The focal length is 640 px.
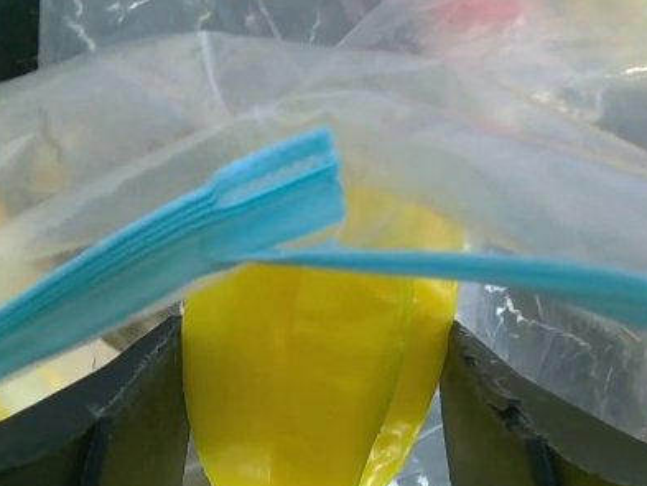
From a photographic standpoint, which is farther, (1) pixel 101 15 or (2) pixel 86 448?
(1) pixel 101 15

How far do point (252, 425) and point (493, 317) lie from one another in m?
0.189

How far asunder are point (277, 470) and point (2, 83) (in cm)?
17.7

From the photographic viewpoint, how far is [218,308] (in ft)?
0.407

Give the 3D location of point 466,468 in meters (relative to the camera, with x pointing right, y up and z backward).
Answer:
(0.026, -0.041, -0.115)

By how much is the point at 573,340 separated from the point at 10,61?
0.264 metres

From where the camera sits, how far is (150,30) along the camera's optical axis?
0.237 metres

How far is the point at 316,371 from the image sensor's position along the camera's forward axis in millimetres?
119

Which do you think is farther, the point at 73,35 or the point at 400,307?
the point at 73,35

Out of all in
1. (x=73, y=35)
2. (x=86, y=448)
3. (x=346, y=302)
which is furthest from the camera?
(x=73, y=35)

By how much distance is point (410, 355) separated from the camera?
0.125 meters

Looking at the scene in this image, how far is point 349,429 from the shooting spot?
0.402 feet

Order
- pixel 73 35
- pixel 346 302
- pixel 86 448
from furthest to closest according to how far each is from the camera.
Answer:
pixel 73 35
pixel 346 302
pixel 86 448

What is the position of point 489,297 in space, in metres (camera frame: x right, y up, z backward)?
(0.075, -0.025, -0.289)

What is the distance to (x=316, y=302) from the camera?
0.387ft

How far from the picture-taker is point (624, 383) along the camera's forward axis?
0.939 ft

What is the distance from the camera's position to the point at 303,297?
0.118 m

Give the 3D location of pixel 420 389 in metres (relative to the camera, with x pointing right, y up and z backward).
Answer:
(0.020, -0.030, -0.129)

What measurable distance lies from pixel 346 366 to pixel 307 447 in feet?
0.063

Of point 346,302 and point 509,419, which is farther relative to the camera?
point 346,302

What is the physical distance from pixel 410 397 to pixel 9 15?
0.643 feet

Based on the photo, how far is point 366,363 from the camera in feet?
0.389
